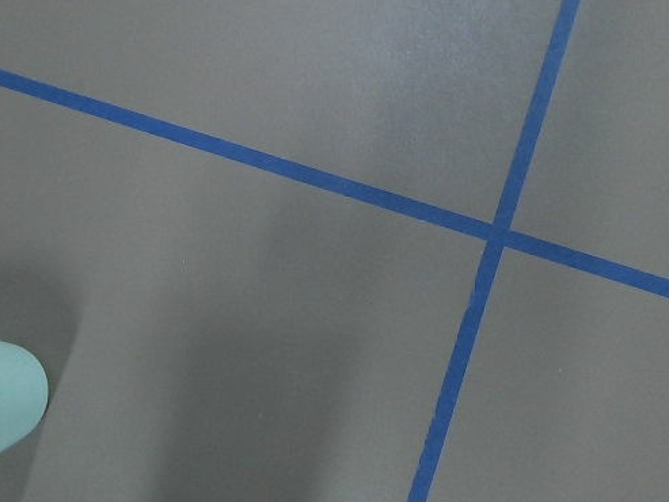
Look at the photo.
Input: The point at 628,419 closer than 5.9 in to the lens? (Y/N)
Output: N
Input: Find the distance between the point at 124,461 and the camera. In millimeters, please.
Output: 354 mm
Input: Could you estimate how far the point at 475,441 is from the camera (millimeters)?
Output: 356 mm
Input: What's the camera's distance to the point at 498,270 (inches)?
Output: 14.5 in
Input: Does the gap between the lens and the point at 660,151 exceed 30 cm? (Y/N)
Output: Y
